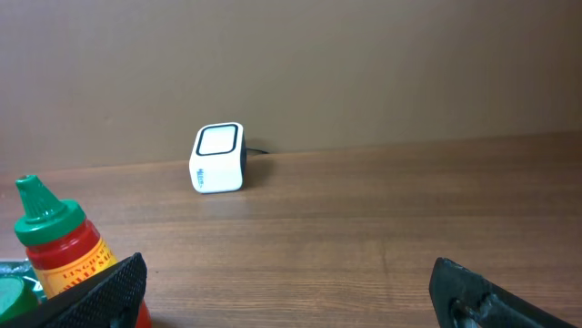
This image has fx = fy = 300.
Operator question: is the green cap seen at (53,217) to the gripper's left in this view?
yes
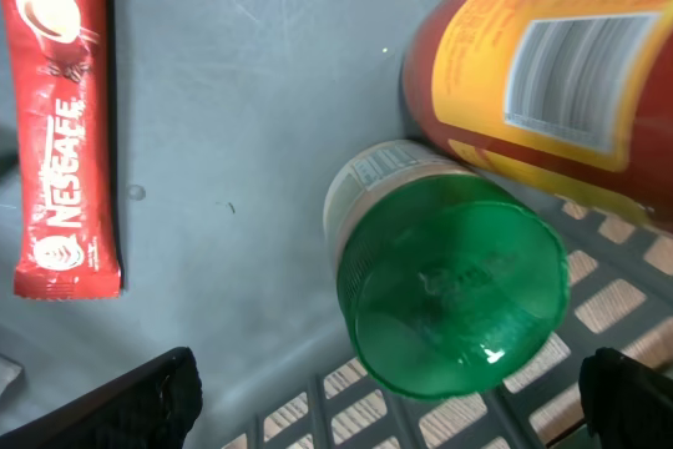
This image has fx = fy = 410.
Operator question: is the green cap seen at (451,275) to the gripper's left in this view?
no
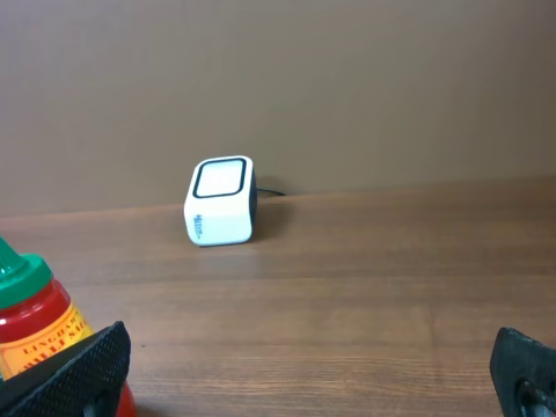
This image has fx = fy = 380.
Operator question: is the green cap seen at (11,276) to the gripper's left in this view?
yes
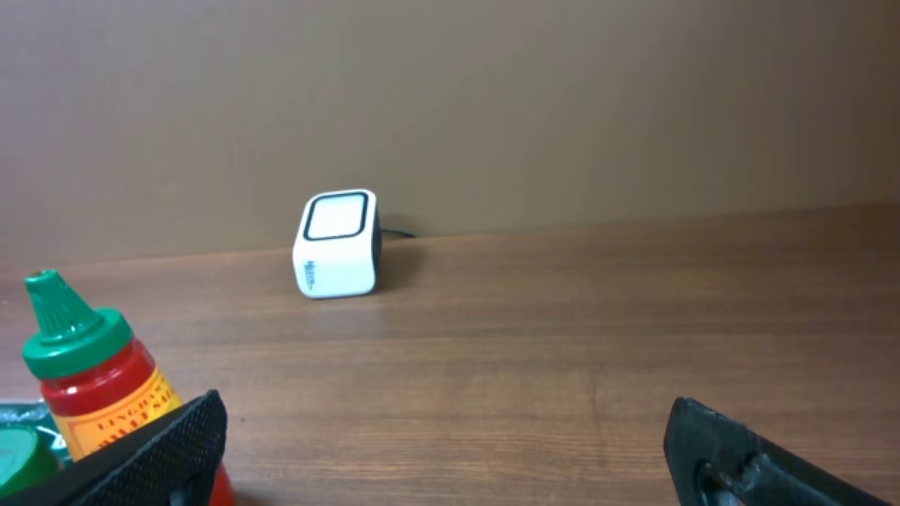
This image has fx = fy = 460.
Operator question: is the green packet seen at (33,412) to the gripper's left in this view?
yes
